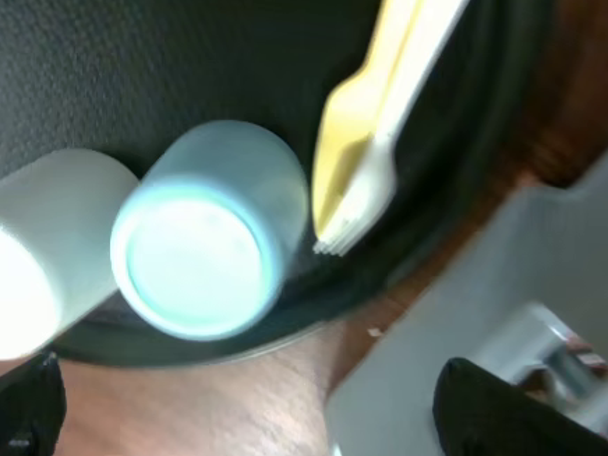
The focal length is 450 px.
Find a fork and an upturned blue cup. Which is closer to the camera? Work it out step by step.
Fork: at (367, 145), depth ~ 20.1 cm
Upturned blue cup: at (209, 229), depth ~ 13.9 cm
Compare the depths: 13.9 < 20.1
Closer: upturned blue cup
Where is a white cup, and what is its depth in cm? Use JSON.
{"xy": [17, 265], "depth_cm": 15.0}
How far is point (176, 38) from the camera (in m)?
0.205
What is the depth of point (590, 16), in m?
0.188
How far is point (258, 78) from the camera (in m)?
0.206
